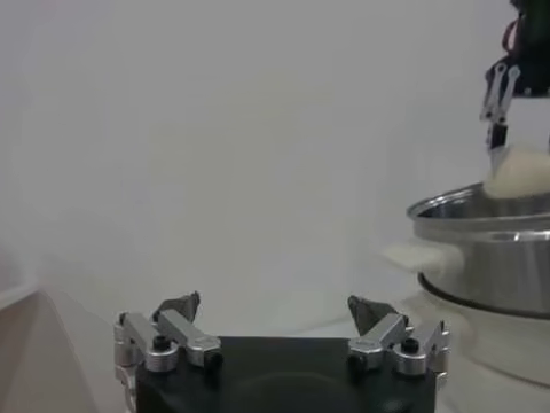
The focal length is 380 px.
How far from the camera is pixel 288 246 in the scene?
0.714 metres

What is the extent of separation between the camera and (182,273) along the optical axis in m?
0.707

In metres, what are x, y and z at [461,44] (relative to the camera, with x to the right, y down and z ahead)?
(0.344, -0.299, 0.715)

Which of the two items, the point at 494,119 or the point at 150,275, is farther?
the point at 150,275

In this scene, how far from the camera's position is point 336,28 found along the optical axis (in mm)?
687

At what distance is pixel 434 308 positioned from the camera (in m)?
0.355

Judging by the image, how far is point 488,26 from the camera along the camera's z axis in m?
0.720

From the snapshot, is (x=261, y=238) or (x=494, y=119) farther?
(x=261, y=238)

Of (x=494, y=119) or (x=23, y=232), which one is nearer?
(x=494, y=119)

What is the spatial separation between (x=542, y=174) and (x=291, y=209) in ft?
1.290

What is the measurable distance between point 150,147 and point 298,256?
339 millimetres

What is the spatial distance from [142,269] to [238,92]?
0.372m

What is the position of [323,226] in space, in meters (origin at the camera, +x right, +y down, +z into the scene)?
(0.091, 0.038, 0.716)

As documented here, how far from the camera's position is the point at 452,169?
2.390 ft

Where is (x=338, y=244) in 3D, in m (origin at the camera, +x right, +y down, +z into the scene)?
(0.120, 0.073, 0.721)

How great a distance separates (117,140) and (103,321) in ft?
1.134

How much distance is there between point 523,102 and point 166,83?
2.199 feet

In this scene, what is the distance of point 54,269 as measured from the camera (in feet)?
2.270

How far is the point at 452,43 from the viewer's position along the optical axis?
2.340ft

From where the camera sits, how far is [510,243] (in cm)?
28.6

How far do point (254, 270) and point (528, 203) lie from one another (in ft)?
1.470
